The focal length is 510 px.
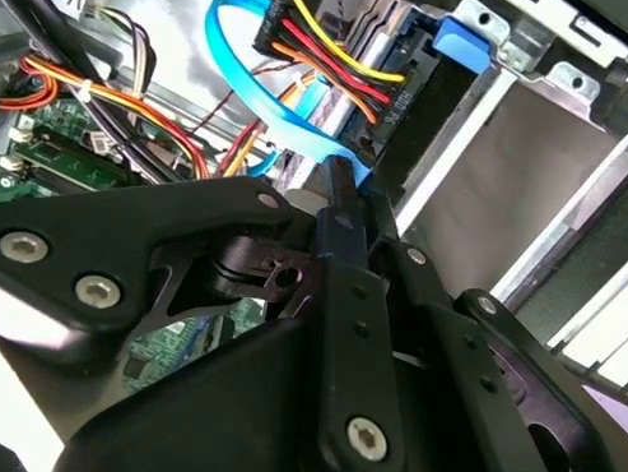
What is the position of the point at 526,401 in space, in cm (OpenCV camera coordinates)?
(4.4, 3.4, 10.5)

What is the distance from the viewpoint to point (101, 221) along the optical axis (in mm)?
83

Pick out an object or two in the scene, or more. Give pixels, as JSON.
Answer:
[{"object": "blue data cable", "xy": [227, 59]}]

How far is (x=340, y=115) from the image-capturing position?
0.169 m

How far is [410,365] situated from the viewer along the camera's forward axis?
93mm

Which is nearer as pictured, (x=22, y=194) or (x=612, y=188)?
(x=612, y=188)

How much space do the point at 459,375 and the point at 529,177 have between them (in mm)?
170

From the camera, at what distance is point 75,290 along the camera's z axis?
70 mm

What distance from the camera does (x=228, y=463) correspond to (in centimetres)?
6.2

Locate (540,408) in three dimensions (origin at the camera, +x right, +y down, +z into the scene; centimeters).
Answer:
(4.6, 3.5, 10.2)

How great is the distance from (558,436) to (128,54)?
0.293m

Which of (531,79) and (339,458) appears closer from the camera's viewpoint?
(339,458)

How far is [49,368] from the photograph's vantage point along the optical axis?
0.228ft

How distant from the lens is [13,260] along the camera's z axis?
0.224ft

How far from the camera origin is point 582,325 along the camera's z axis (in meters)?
0.391

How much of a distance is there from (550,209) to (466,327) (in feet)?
0.406

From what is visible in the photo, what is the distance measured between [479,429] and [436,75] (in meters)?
0.113

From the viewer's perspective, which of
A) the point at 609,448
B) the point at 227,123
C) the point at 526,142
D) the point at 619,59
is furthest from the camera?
the point at 227,123
